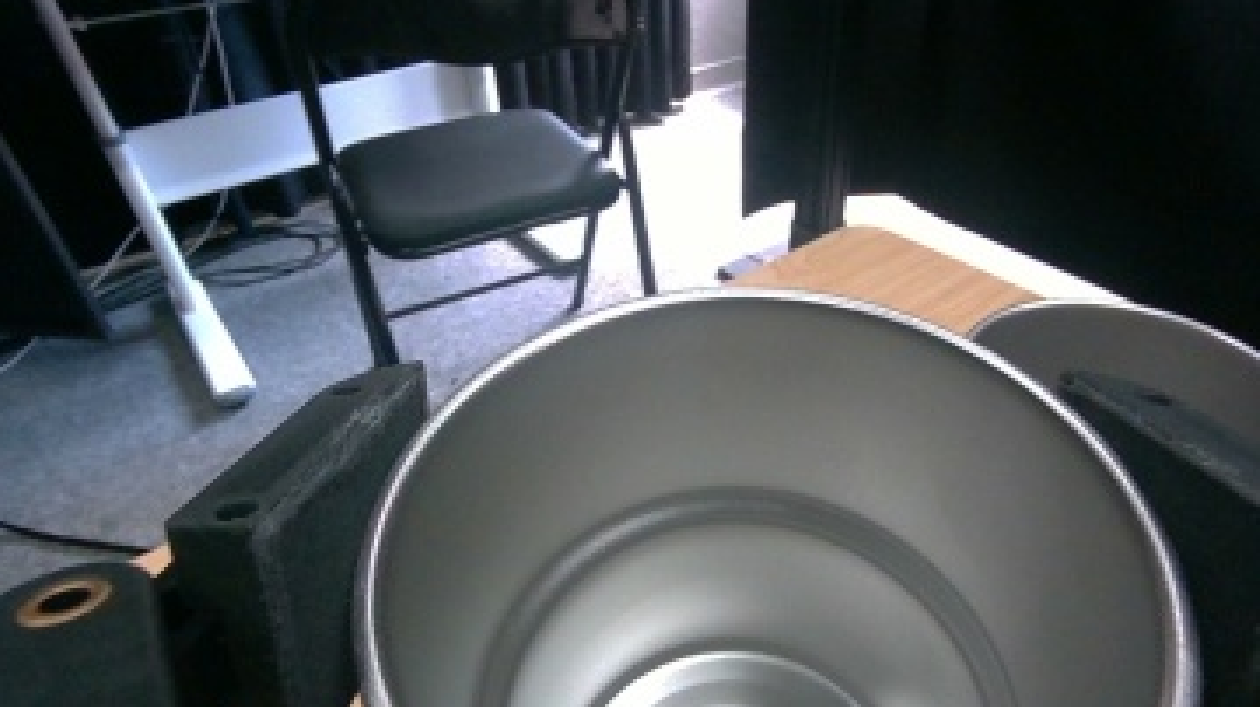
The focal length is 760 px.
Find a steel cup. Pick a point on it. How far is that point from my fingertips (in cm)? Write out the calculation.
Where the fingertips would meet: pixel (734, 429), depth ≈ 11.2 cm
Steel cup: pixel (764, 558), depth ≈ 10.4 cm
Forward = object depth − fingertip depth = 10.4 − 11.2 = -0.8 cm
Right of the fingertips ≈ 0.4 cm
Down from the fingertips ≈ 1.7 cm
Distance = √(forward² + right² + down²) = √((-0.8)² + 0.4² + 1.7²) = 1.9 cm
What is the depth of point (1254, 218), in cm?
101.4
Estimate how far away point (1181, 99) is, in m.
1.05
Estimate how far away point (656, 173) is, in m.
2.10
